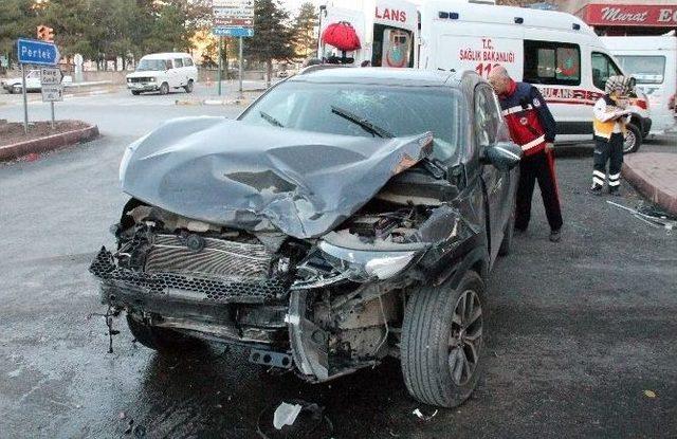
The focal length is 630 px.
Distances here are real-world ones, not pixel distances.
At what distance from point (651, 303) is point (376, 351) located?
3038mm

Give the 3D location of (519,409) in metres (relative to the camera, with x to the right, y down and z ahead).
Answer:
(0.98, 1.03, 3.43)

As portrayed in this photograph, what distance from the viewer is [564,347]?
13.9ft

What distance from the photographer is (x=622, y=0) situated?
94.2ft

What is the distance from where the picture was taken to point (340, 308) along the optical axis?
2.98 meters

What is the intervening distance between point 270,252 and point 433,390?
3.55ft

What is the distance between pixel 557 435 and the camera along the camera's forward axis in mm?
3182

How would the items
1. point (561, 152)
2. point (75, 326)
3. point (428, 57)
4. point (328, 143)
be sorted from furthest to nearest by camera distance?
point (561, 152) → point (428, 57) → point (75, 326) → point (328, 143)

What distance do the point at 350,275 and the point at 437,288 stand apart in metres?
0.61

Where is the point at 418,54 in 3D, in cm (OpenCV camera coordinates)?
(150, -310, 1190)

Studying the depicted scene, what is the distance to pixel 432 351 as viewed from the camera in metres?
3.09

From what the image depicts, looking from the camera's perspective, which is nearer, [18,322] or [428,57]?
[18,322]

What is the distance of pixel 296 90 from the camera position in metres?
4.78

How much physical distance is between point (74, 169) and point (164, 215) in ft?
27.8

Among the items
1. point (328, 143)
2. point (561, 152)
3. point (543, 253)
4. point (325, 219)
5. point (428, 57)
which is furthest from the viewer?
point (561, 152)

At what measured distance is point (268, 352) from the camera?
10.0 feet

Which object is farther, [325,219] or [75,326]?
[75,326]

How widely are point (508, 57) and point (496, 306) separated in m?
7.85

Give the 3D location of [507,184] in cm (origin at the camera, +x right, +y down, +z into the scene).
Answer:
(139, -29, 521)

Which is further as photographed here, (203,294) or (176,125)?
(176,125)

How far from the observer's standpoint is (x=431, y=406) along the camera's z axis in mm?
3420

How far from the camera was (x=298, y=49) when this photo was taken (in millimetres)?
63031

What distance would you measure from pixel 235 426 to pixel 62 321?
2018mm
